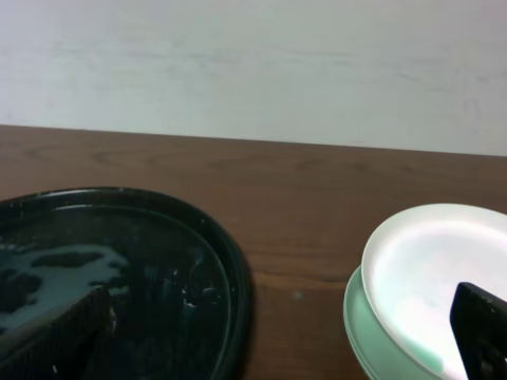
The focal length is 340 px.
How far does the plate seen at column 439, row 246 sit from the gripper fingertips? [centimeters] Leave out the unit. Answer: 27.5
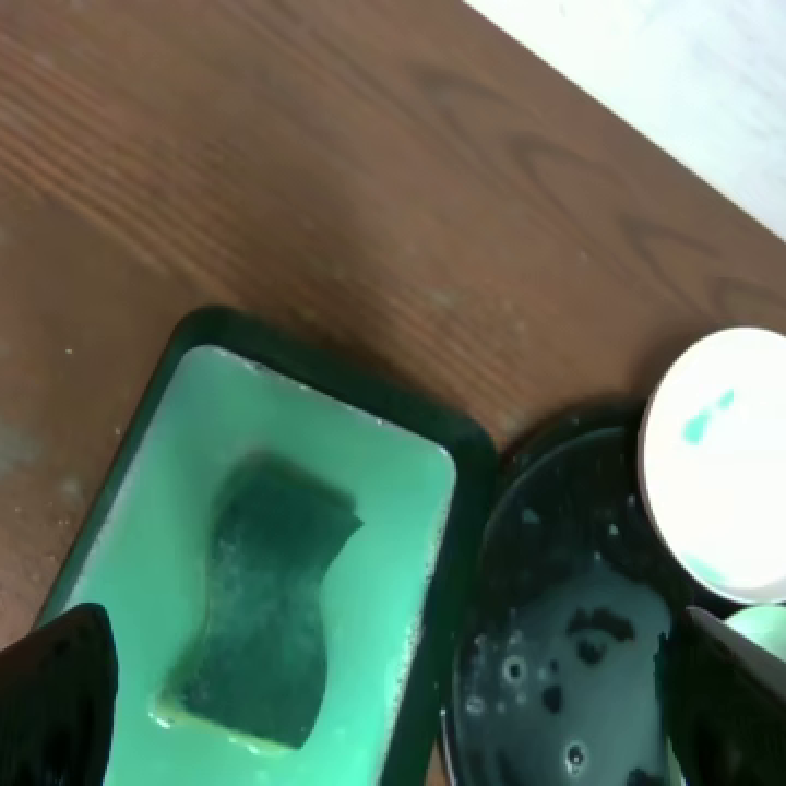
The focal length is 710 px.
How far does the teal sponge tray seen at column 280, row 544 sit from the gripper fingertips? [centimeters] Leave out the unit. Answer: 27.7
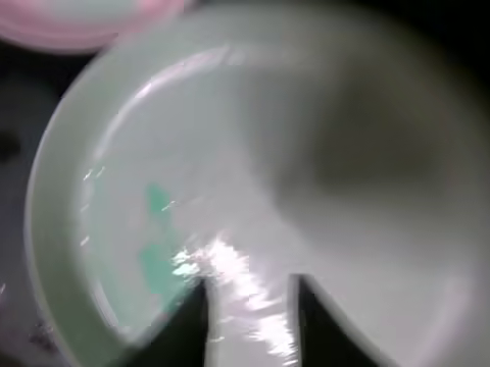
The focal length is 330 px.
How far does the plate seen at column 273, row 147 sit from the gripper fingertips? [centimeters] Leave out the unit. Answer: 5.9
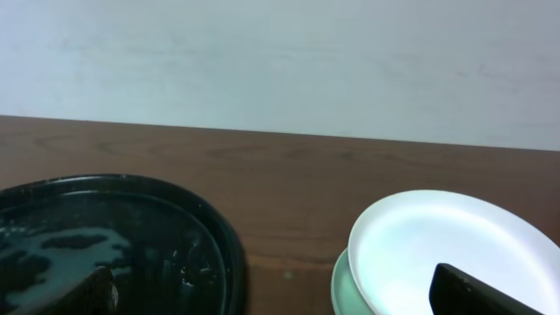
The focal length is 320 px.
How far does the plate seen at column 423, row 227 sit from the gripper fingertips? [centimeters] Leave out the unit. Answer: 27.8
